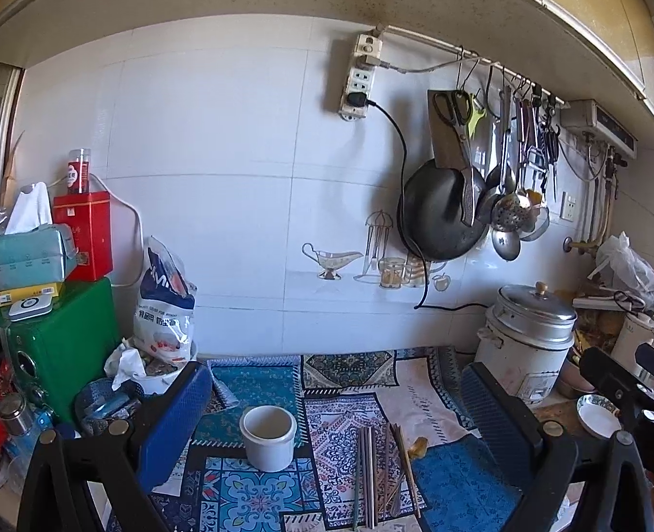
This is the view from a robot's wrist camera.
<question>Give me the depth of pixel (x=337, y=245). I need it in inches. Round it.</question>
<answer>Approximately 25 inches.</answer>
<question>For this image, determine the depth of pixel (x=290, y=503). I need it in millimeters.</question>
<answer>Its depth is about 352 millimeters.</answer>
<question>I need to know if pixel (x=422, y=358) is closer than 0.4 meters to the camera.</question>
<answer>no</answer>
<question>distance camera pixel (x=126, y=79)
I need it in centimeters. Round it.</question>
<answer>I'd say 46 centimeters.</answer>
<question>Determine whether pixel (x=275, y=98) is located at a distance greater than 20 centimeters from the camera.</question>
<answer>yes</answer>
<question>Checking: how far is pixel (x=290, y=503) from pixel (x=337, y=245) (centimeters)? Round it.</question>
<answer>Around 51 centimeters, point to point.</answer>
